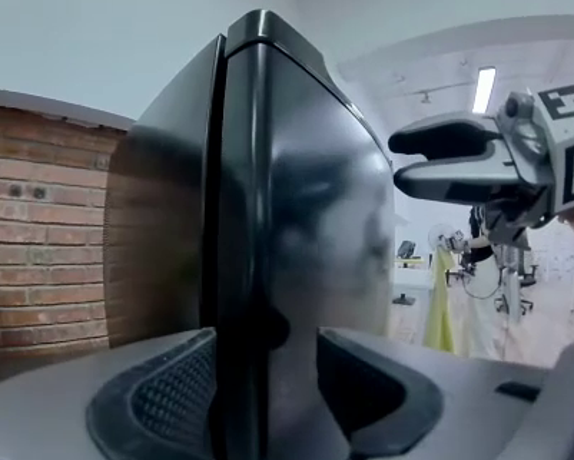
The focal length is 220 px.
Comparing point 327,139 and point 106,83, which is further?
point 106,83

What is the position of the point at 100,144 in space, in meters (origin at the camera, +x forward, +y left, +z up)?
(0.518, 0.587, 0.272)

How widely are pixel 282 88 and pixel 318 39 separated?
1.658 metres

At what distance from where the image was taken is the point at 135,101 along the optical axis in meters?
0.502

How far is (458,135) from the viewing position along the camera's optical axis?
0.576 ft

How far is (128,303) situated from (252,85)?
0.193m

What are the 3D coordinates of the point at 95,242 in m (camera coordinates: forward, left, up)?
(0.523, 0.586, -0.044)

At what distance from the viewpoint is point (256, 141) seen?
97 mm

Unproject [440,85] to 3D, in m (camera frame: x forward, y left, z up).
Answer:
(2.263, -2.100, 1.923)

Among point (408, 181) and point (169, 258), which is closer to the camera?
point (169, 258)

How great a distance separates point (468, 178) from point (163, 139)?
223 millimetres

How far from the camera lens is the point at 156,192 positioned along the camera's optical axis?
12.9 centimetres

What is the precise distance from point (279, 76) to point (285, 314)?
123 mm

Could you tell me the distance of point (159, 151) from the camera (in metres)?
0.130

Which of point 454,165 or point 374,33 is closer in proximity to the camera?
point 454,165

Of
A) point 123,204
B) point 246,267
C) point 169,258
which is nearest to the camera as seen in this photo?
point 246,267

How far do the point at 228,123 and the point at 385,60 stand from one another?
1.513 metres

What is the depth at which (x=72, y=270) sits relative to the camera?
46.4 cm

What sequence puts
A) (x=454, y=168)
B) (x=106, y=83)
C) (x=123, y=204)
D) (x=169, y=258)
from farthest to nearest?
(x=106, y=83), (x=123, y=204), (x=454, y=168), (x=169, y=258)

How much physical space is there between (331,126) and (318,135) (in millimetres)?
16

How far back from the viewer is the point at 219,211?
10.7 centimetres

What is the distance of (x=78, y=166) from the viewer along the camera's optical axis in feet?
1.543

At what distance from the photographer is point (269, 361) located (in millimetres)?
97
